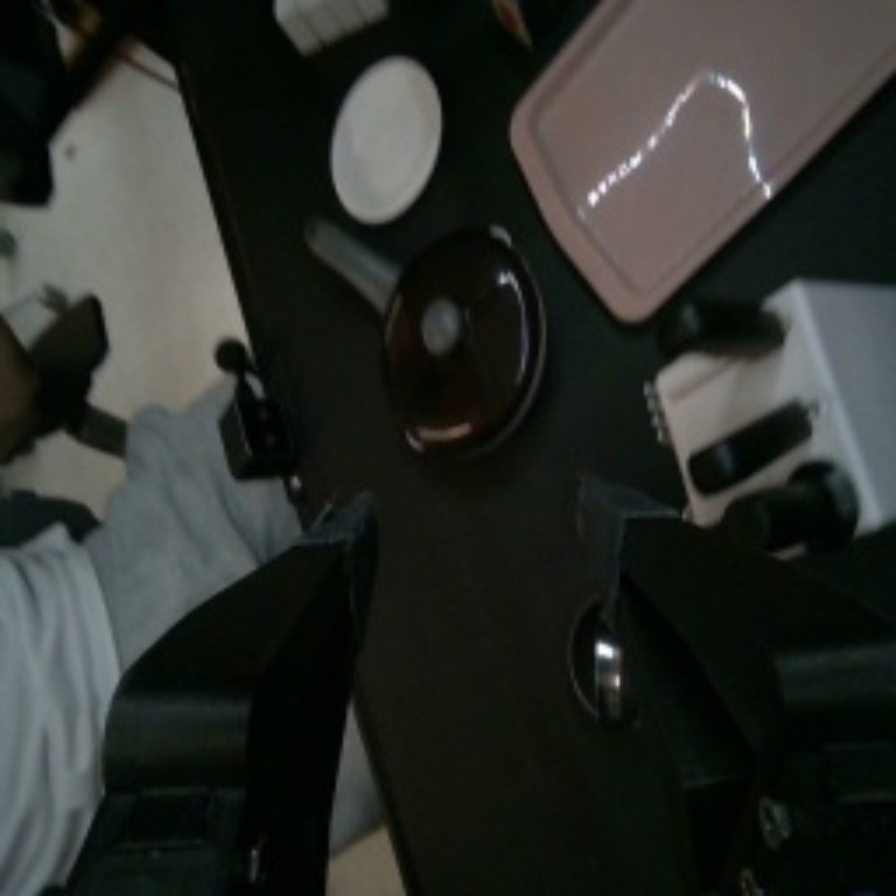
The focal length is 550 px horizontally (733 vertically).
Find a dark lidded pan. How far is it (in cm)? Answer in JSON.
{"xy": [467, 341], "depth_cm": 35.2}
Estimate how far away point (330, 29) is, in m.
0.478
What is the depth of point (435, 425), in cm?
35.8
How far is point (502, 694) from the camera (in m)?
0.355
